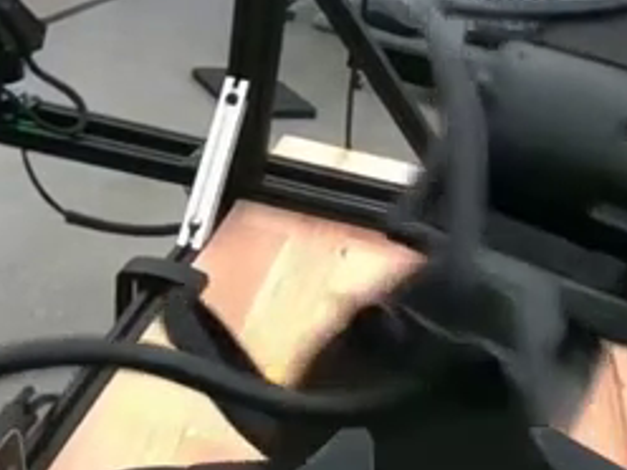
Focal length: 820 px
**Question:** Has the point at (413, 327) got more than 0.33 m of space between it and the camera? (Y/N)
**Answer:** N.

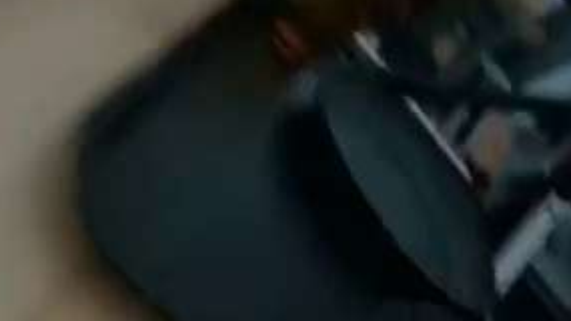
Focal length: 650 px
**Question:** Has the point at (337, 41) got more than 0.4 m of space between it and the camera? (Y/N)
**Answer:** Y.

